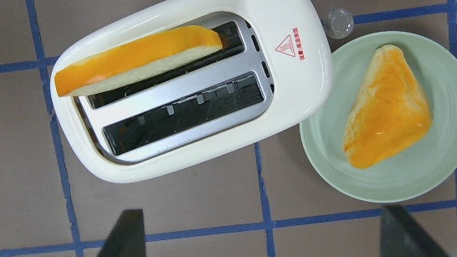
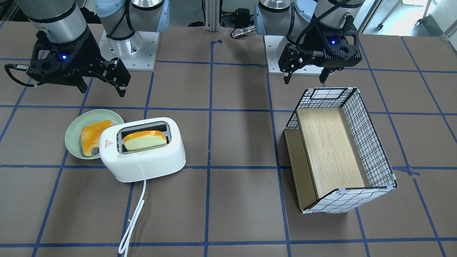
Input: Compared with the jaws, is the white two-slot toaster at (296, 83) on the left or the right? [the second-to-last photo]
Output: Right.
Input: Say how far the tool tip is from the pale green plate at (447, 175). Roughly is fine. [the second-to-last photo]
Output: 0.38 m.
